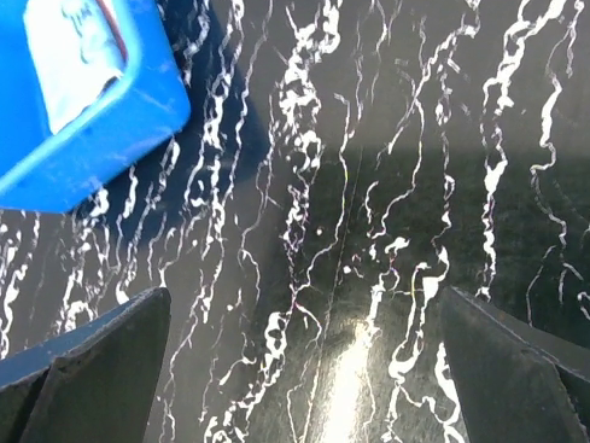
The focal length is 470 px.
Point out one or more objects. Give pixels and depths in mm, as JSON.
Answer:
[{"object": "tub", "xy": [3, 124], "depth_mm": 667}]

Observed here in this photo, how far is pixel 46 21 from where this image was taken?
657mm

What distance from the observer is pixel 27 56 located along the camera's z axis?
2.516ft

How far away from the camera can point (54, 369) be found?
0.084m

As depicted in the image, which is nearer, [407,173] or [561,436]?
[561,436]

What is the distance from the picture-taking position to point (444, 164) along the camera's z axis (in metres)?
0.427

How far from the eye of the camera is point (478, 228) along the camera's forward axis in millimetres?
401

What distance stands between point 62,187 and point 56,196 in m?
0.021

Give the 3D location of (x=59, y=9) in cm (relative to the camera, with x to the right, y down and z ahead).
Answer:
(-31.0, -28.0, 63.6)

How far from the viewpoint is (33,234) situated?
682 mm

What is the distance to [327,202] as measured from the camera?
18.66 inches

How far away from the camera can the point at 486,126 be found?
1.369ft

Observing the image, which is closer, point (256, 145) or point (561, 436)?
point (561, 436)

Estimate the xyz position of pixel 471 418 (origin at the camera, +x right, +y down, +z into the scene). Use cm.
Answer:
(4.6, 5.1, 11.9)

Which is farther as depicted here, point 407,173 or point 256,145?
point 256,145

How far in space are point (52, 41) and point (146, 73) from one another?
25.3cm

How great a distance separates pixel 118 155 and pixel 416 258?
371 mm

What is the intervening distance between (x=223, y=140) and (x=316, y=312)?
232 mm
